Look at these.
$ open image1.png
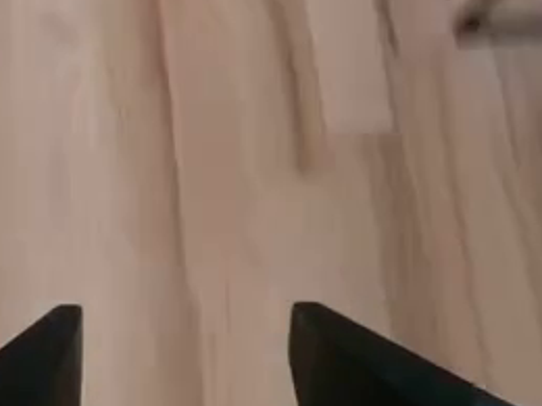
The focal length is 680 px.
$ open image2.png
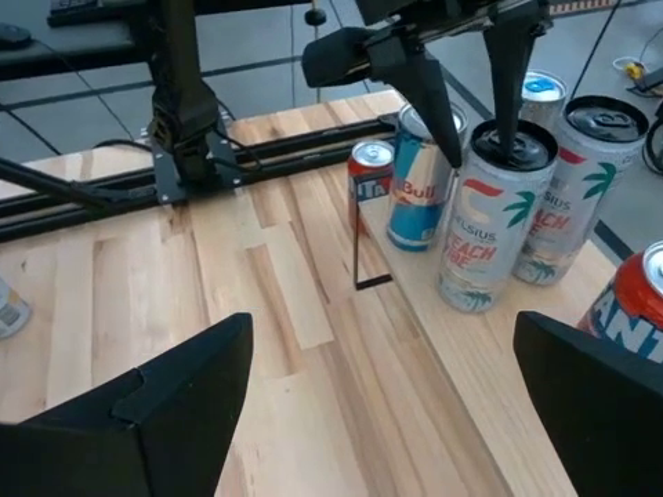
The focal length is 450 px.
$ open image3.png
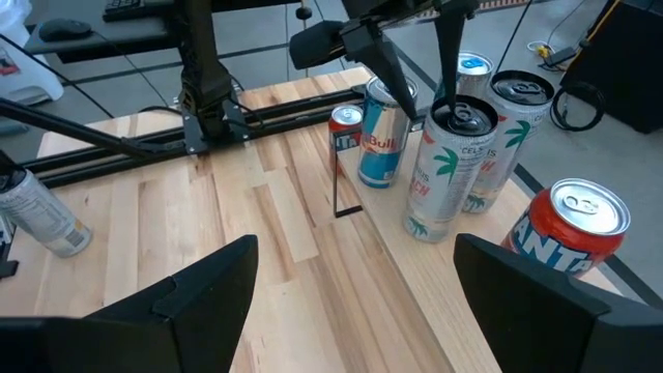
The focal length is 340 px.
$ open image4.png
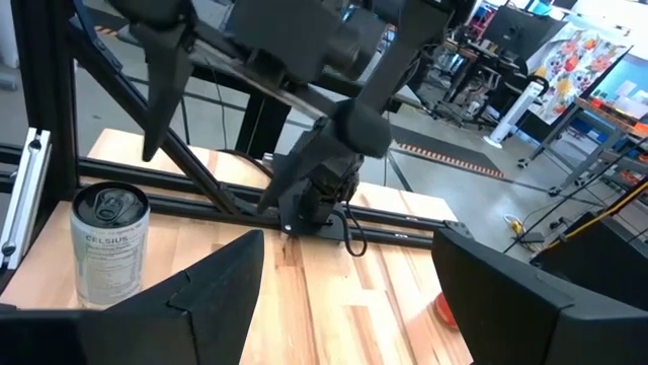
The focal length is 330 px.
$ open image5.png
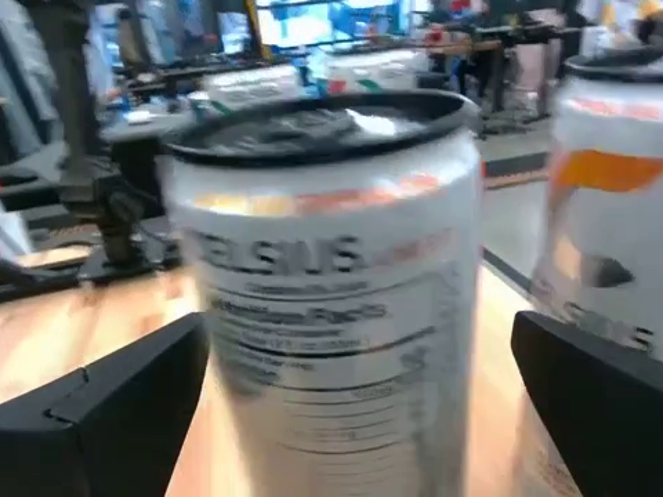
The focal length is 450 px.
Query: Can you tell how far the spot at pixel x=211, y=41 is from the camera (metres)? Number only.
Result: 0.987
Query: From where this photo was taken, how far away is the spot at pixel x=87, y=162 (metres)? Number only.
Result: 0.619
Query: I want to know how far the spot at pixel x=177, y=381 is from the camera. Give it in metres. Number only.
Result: 0.086
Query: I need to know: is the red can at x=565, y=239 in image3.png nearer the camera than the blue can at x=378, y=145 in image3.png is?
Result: Yes.
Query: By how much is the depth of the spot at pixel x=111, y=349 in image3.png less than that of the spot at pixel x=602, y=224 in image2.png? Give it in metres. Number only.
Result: 1.723
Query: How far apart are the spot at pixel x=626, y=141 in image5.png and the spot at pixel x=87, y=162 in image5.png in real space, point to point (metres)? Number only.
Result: 0.672
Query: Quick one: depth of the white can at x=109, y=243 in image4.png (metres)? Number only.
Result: 0.262
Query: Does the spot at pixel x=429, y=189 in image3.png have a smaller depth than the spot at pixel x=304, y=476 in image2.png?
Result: Yes.
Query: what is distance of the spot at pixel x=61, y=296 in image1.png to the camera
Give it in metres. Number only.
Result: 0.370
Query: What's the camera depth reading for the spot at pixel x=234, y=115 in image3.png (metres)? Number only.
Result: 0.706
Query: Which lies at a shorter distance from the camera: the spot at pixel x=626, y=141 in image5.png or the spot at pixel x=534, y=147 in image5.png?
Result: spot at pixel x=626, y=141 in image5.png
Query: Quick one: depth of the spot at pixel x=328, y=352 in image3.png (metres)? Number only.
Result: 0.433
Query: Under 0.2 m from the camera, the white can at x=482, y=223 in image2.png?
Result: No.
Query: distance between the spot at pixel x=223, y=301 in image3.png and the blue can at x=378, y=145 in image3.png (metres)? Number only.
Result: 0.306
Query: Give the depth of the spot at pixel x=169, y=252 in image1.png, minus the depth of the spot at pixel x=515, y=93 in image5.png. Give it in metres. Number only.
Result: -3.938
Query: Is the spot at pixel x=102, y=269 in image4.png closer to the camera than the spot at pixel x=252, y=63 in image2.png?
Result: Yes.
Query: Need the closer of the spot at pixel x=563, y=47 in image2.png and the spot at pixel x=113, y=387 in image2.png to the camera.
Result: spot at pixel x=113, y=387 in image2.png
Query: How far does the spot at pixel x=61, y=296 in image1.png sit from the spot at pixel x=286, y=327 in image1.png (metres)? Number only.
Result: 0.129
